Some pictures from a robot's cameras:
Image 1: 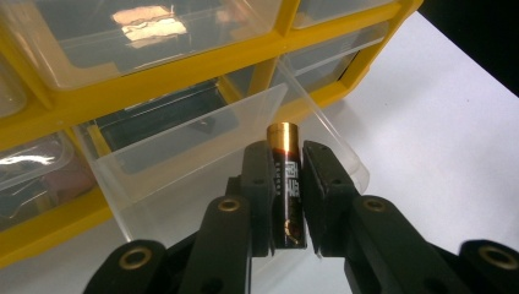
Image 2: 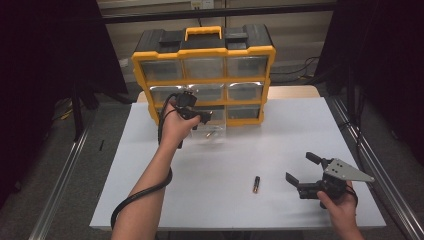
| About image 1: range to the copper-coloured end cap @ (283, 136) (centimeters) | 9.6 |
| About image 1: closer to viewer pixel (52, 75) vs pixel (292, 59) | pixel (52, 75) |
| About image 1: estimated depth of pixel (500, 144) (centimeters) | 33.8 |
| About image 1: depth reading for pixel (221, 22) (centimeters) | 13.3 |
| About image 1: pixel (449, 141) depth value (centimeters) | 32.0 |
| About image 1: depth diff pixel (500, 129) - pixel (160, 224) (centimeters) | 14.9 |
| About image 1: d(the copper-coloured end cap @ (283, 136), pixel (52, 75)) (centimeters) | 9.1 |
